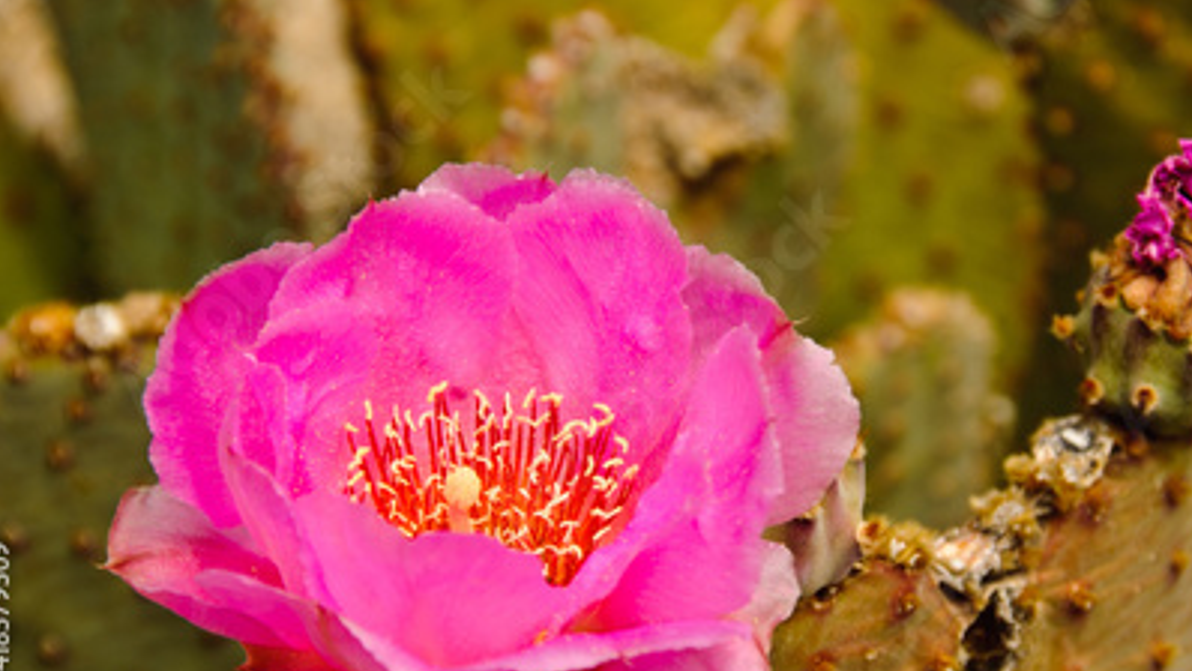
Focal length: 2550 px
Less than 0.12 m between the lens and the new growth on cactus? no
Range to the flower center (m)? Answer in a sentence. The camera sees the flower center at a depth of 0.254 m.
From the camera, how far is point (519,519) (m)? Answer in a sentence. Point (519,519) appears at a camera distance of 0.251 m.
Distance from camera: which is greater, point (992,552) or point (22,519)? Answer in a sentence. Of point (992,552) and point (22,519), the one with the larger depth is point (22,519).
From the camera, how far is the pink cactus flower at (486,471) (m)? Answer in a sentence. Along the camera's viewing axis, the pink cactus flower at (486,471) is 0.253 m out.
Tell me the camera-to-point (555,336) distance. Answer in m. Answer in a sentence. Point (555,336) appears at a camera distance of 0.253 m.
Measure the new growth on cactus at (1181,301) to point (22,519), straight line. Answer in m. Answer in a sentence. As the crow flies, the new growth on cactus at (1181,301) to point (22,519) is 0.161 m.
